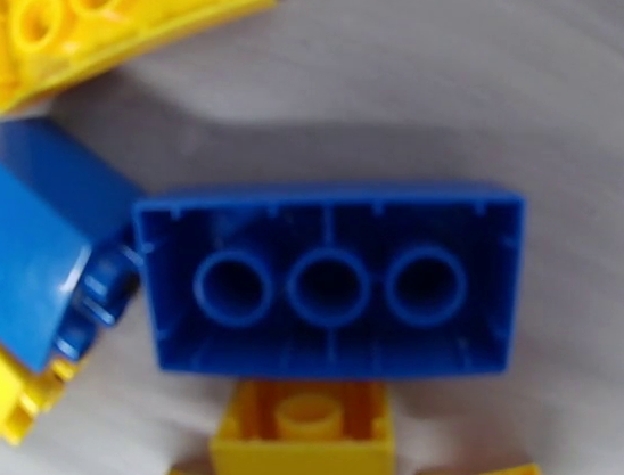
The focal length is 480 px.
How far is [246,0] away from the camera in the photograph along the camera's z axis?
7.4 cm

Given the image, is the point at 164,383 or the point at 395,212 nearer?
the point at 395,212

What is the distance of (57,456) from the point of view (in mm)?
122

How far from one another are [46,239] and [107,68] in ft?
0.14

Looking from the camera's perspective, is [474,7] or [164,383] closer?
[474,7]

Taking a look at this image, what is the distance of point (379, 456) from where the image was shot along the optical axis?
7.4 cm

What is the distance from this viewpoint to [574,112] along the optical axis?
0.279 feet

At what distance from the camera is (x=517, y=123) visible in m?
0.09

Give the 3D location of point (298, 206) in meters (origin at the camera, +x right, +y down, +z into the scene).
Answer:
(-0.002, -0.006, 0.086)

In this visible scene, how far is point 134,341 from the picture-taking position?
0.11 metres

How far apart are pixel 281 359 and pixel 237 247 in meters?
0.02

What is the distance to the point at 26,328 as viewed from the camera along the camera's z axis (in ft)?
0.24

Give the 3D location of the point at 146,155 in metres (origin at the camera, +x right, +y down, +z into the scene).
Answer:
(-0.035, -0.017, 0.096)

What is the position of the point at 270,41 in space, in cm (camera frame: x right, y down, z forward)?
(-0.8, -3.8, 8.8)

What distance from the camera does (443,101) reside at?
8.8 cm

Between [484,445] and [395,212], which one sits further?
[484,445]

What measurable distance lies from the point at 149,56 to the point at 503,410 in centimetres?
11.4

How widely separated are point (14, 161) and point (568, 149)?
10.7 centimetres

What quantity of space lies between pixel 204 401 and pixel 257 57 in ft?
0.26

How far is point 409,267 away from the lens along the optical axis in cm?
8.8

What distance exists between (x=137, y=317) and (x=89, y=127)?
45 mm
